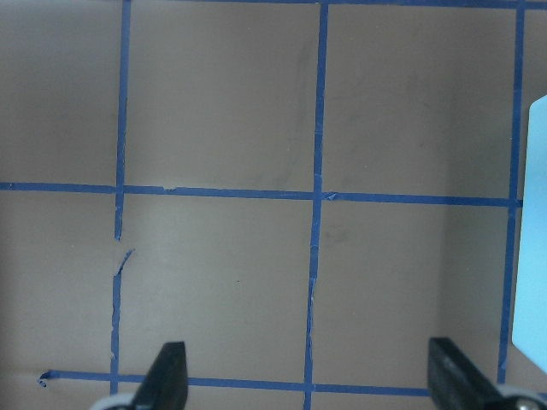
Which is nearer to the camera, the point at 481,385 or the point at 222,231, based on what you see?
the point at 481,385

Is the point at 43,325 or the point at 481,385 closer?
the point at 481,385

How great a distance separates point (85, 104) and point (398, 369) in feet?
1.680

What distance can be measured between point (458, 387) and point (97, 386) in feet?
1.675

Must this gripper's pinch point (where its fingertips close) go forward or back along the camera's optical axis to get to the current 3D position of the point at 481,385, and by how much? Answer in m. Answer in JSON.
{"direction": "back", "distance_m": 0.048}

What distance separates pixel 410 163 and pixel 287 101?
16.9 cm

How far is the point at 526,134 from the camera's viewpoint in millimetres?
479

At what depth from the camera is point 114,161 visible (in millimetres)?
493

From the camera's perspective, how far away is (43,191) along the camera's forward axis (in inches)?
19.55

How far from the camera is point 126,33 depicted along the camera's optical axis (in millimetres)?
487

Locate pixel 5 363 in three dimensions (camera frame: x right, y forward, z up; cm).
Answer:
(-35.2, 50.5, -20.8)

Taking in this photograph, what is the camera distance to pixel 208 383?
1.639ft

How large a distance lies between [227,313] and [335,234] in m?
0.168

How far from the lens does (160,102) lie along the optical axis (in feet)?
1.605

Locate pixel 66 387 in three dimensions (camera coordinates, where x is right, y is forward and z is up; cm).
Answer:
(-27.3, 50.4, -23.8)

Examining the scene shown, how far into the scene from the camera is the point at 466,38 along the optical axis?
1.566 ft

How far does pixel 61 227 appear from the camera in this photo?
0.498 m

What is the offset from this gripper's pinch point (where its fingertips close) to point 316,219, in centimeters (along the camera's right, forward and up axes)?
(3.6, 33.0, 3.8)

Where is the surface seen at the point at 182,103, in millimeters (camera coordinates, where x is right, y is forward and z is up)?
(-119, 489, 122)

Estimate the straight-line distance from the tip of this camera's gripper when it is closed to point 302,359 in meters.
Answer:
0.363

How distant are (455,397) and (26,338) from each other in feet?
1.800

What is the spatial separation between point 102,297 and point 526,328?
1.682ft

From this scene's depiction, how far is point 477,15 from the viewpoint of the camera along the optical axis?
1.562 ft

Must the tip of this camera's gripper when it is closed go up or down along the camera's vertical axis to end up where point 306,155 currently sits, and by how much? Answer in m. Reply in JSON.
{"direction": "up", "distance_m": 0.118}
